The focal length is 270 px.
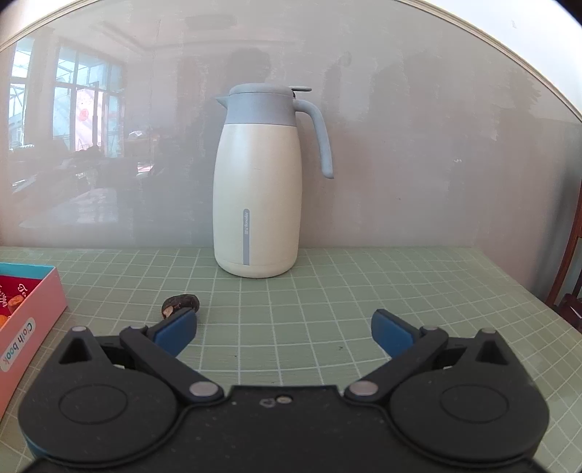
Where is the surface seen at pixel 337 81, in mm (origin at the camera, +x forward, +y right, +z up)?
(384, 86, 277)

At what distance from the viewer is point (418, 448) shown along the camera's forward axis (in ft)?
0.120

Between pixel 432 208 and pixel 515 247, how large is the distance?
14.45 inches

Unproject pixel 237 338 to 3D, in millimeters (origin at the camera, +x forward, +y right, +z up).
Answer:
(257, -48, -89)

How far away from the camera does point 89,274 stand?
326 mm

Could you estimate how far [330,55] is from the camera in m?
0.364

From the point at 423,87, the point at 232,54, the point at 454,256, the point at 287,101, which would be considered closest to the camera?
the point at 287,101

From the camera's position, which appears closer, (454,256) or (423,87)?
(423,87)

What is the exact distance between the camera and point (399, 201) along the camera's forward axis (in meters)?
0.474

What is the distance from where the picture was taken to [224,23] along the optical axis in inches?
12.75

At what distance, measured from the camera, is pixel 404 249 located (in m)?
0.490

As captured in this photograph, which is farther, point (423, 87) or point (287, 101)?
point (423, 87)

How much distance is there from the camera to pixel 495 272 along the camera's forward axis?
417mm

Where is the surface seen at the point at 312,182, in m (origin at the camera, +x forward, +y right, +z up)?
(0.446, 0.045, 0.110)

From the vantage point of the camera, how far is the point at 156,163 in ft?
1.331

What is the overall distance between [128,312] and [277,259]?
20.2cm

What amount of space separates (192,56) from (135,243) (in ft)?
1.140

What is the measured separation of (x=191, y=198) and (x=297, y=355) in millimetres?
320

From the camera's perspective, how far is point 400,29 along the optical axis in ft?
1.133

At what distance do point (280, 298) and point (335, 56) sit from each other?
0.394 meters

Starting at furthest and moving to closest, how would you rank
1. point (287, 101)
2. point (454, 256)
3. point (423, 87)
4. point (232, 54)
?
1. point (454, 256)
2. point (423, 87)
3. point (232, 54)
4. point (287, 101)

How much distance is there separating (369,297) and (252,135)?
24.9 centimetres
